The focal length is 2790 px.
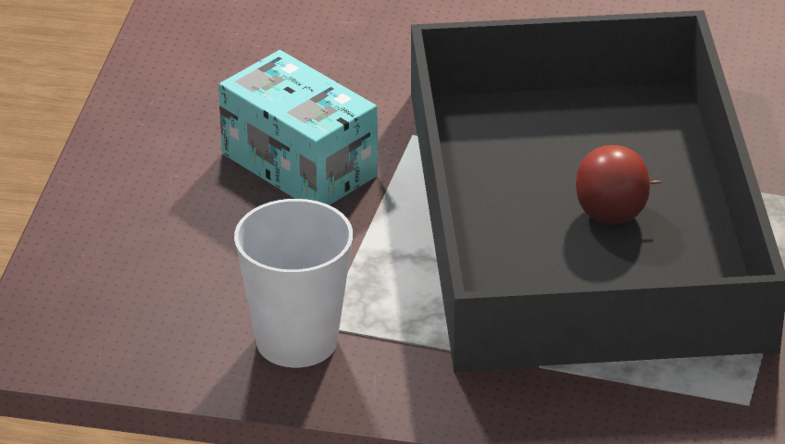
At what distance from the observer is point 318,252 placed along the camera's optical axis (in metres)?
2.206

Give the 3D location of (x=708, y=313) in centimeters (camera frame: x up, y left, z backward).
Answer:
(-7.1, -24.7, -217.7)

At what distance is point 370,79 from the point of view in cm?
251.0

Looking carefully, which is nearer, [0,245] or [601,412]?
[601,412]

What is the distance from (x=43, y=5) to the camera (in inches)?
158.54

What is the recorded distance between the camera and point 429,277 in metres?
2.284

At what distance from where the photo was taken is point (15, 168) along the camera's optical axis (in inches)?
146.29

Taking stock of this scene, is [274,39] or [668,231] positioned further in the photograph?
[274,39]

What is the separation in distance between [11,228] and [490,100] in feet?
4.201

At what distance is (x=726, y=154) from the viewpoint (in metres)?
2.349

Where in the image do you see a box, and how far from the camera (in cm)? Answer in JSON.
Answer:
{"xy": [298, 129], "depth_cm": 232.2}

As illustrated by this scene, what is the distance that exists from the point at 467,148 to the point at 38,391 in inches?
18.30

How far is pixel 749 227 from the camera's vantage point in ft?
7.431

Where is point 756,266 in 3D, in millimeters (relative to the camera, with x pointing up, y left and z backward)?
(-36, -293, -2243)

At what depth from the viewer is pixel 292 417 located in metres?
2.151

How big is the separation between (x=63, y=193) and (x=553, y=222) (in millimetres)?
418

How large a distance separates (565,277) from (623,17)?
0.953 feet

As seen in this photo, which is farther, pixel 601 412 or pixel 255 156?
pixel 255 156
